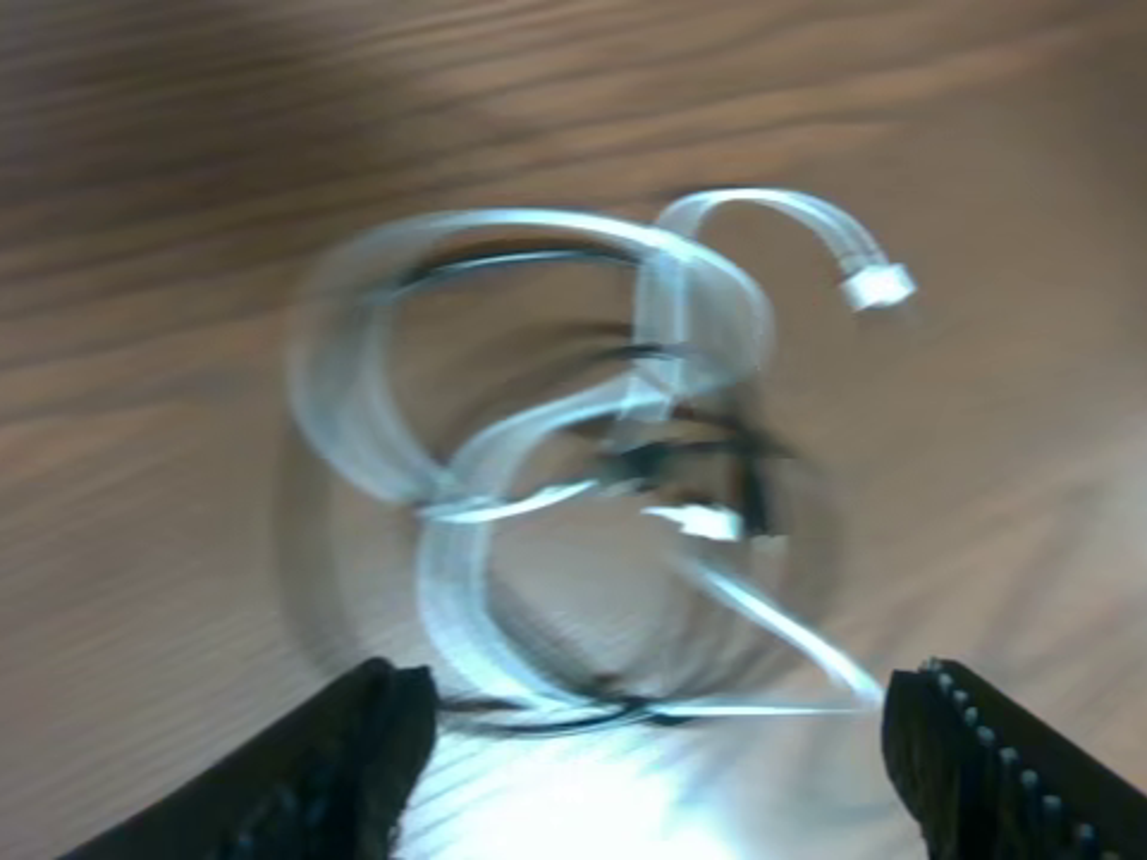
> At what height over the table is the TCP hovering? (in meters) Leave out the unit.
0.175
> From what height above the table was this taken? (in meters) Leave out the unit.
0.266
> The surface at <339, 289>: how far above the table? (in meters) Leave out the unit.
0.000
